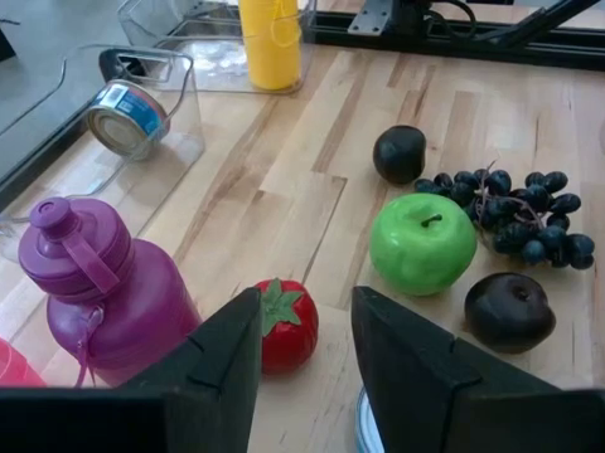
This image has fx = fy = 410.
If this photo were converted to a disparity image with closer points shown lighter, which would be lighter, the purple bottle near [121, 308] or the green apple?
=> the purple bottle
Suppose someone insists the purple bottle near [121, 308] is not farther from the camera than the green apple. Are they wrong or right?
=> right
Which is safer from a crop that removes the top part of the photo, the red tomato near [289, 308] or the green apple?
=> the red tomato
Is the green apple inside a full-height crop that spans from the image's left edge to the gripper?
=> no
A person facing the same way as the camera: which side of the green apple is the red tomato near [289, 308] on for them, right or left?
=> left
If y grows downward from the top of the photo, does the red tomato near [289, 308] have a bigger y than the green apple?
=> yes
